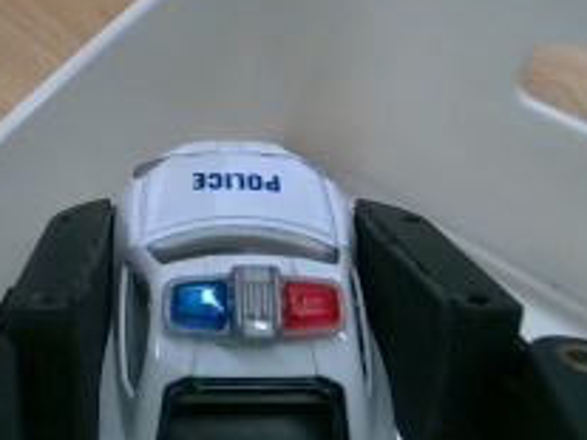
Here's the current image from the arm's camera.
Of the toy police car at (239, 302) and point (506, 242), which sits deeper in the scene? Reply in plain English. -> Between the toy police car at (239, 302) and point (506, 242), the greater distance from the camera belongs to point (506, 242).
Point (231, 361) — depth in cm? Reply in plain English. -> The camera depth at point (231, 361) is 7.0 centimeters.
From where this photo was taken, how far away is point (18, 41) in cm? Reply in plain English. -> The camera sees point (18, 41) at a depth of 22.9 centimeters.
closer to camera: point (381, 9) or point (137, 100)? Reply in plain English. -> Of point (137, 100) and point (381, 9), the one nearer the lens is point (137, 100).
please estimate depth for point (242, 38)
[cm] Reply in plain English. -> The depth of point (242, 38) is 15.1 centimeters.
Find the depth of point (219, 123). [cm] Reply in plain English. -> The range from the camera to point (219, 123) is 16.7 centimeters.
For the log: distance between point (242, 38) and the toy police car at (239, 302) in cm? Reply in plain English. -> A string stretched from point (242, 38) to the toy police car at (239, 302) would measure 9.8 centimeters.
